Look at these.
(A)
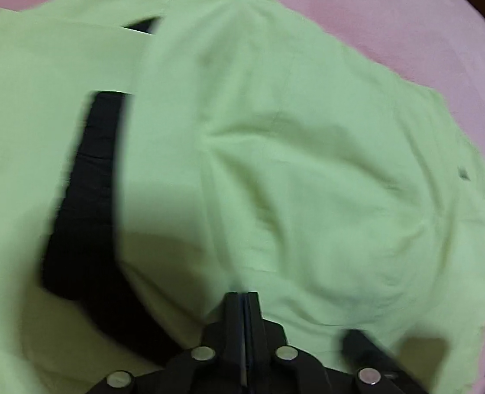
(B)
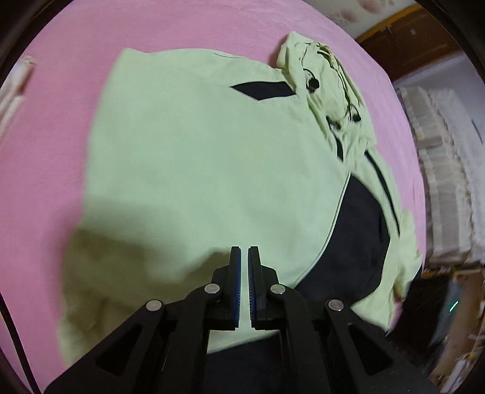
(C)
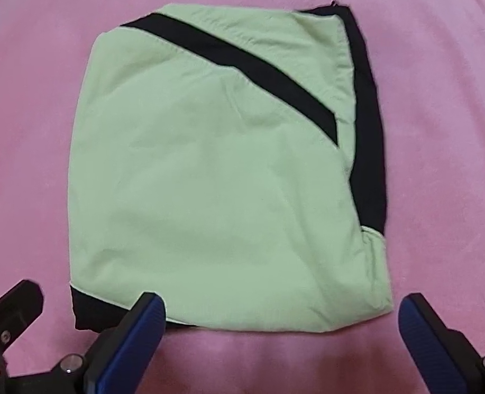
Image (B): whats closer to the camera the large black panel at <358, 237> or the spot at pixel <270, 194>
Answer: The spot at pixel <270, 194>
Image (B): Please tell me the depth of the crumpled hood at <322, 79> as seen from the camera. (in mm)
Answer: 230 mm
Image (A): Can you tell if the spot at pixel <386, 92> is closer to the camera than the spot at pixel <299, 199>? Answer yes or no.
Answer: No
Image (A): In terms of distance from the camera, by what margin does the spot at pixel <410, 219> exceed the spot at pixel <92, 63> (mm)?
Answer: 41 mm
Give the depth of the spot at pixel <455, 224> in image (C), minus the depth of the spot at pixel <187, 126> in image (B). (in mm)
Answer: 62 mm
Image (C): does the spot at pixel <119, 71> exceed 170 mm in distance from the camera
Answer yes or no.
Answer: Yes
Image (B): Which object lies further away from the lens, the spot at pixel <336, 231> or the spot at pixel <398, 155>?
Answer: The spot at pixel <398, 155>
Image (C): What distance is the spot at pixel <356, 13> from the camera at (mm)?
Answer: 264 mm
